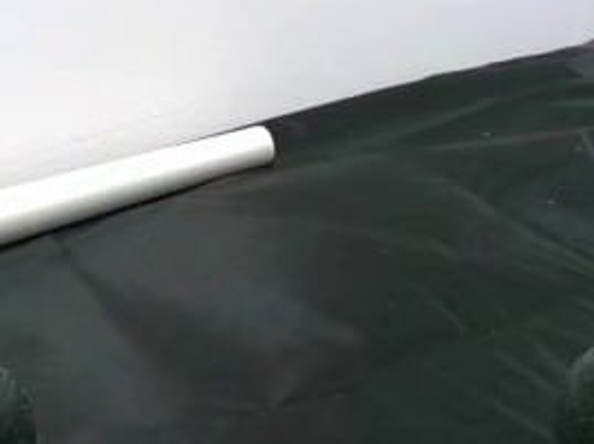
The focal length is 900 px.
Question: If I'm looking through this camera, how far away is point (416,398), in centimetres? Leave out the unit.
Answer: 33.1

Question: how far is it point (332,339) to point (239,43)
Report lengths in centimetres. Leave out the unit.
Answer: 31.3

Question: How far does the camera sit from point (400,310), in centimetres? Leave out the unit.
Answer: 39.6

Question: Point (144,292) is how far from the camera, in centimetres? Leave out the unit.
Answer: 45.0

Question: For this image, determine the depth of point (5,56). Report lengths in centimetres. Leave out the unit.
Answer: 57.0

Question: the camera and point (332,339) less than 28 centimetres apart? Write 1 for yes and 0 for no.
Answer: 0

